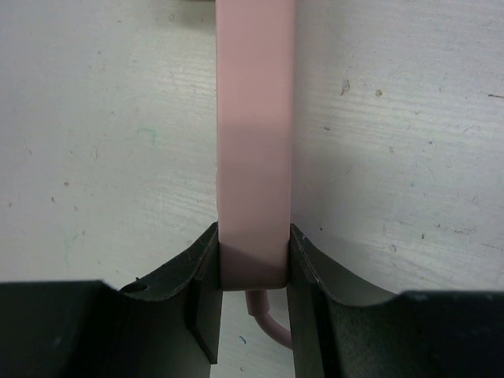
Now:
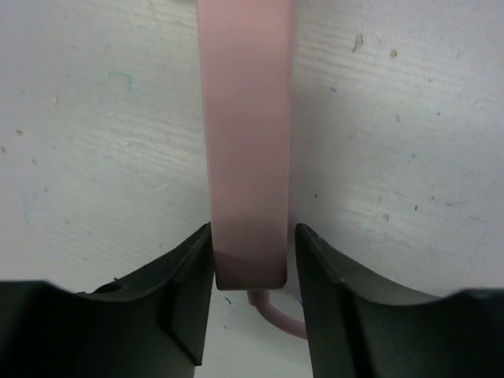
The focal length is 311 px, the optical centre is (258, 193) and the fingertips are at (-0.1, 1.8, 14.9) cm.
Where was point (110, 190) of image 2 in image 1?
[136, 231]
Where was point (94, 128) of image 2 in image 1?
[125, 177]
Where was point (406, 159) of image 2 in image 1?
[405, 188]
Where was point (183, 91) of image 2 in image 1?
[197, 140]
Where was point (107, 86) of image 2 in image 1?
[136, 140]
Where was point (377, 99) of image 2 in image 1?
[369, 134]
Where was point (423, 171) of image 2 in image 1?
[424, 199]
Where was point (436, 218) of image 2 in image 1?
[446, 247]
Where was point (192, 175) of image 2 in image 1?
[206, 214]
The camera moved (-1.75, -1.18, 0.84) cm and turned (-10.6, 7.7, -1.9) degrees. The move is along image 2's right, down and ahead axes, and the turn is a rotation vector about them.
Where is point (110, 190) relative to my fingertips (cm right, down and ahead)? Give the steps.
Match in image 1: (136, 231)
Lens distortion: small
Corrected for the turn = (136, 231) rotated by (10.6, -7.7, 1.9) degrees = (85, 169)
Disparity in x = 85 - 110 = -25 px
Pixels from centre = 85 - 258 = -173 px
Depth = (focal length × move right - pixels from centre × move ahead) / disparity = (311 × (-1.75) - (-173) × 0.84) / (-25) = (-544.25 - (-145.32)) / (-25) = -398.93 / (-25) = 16.0 cm
Right of the camera = (x - centre x) × depth / focal length = (110 - 258) × 16.0 / 311 = -7.6 cm
Down from the camera = (y - centre y) × depth / focal length = (190 - 193) × 16.0 / 311 = -0.2 cm
From the fingertips = (right, down, depth) - fingertips = (-7.6, -0.2, 16.0) - (-0.1, 1.8, 14.9) = (-7.5, -2.0, 1.1) cm
Would the fingertips close on that exact spot? no
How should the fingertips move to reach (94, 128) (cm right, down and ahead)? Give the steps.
Match in image 1: (125, 177)
Lens distortion: small
Corrected for the turn = (125, 177) rotated by (10.6, -7.7, 1.9) degrees = (69, 109)
Disparity in x = 69 - 94 = -25 px
Pixels from centre = 69 - 258 = -189 px
Depth = (focal length × move right - pixels from centre × move ahead) / disparity = (311 × (-1.75) - (-189) × 0.84) / (-25) = (-544.25 - (-158.76)) / (-25) = -385.49 / (-25) = 15.4 cm
Right of the camera = (x - centre x) × depth / focal length = (94 - 258) × 15.4 / 311 = -8.1 cm
Down from the camera = (y - centre y) × depth / focal length = (128 - 193) × 15.4 / 311 = -3.2 cm
From the fingertips = (right, down, depth) - fingertips = (-8.1, -3.2, 15.4) - (-0.1, 1.8, 14.9) = (-8.0, -5.0, 0.5) cm
Would the fingertips close on that exact spot? no
